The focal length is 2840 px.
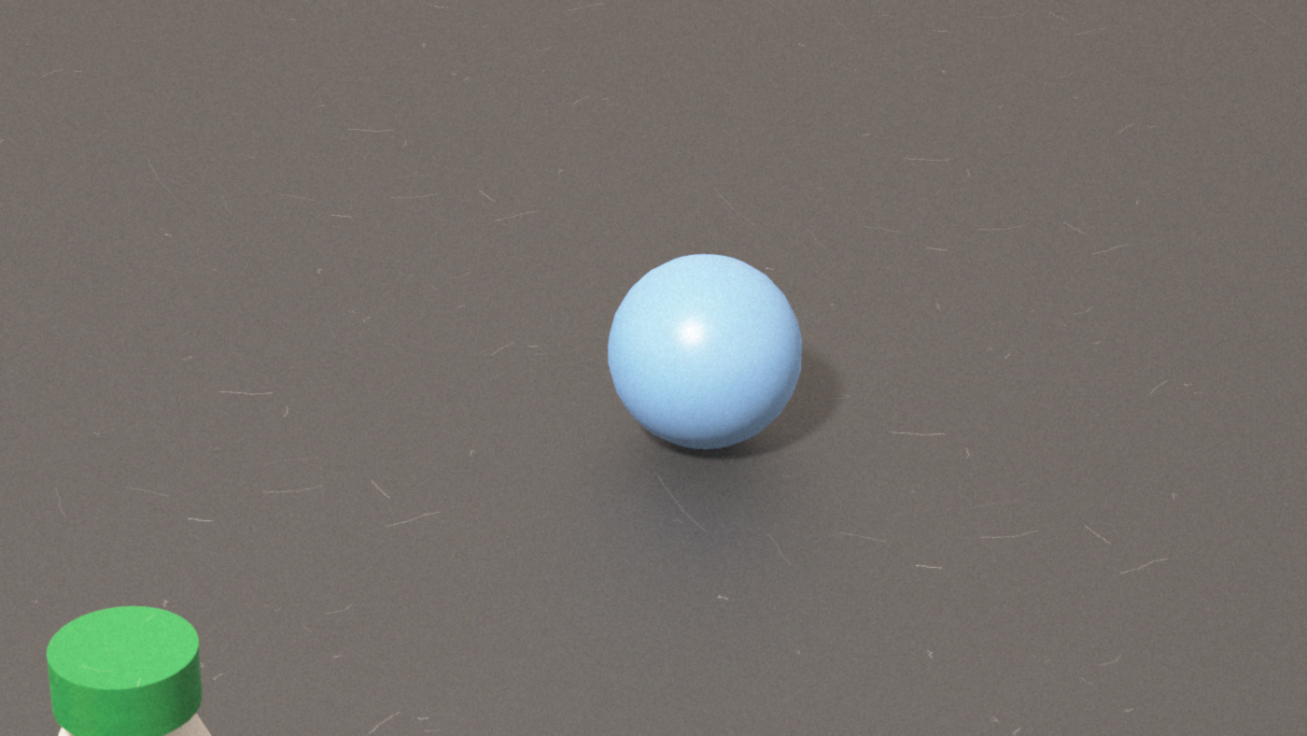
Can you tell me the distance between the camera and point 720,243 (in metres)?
1.130

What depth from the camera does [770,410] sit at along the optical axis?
3.151ft

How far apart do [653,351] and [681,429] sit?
1.16 inches

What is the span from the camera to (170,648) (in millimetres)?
568

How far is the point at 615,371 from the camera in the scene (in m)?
0.965

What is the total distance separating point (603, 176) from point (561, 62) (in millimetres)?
129

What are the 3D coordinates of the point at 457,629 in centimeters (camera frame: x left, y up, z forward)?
(6.1, -8.1, 88.1)

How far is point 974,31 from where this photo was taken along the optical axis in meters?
1.340

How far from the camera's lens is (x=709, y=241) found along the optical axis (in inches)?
44.55

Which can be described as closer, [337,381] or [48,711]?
[48,711]

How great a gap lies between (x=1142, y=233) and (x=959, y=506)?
237 mm

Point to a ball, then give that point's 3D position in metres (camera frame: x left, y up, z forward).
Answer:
(705, 351), at (-0.017, 0.005, 0.942)

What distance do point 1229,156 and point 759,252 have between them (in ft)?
0.749

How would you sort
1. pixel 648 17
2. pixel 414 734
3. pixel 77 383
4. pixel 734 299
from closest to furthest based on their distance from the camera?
pixel 414 734 < pixel 734 299 < pixel 77 383 < pixel 648 17

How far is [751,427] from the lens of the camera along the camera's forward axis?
3.155 ft

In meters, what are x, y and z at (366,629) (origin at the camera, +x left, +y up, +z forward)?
(0.089, -0.081, 0.880)

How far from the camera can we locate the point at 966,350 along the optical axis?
1.051 m

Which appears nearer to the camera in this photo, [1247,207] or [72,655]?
[72,655]
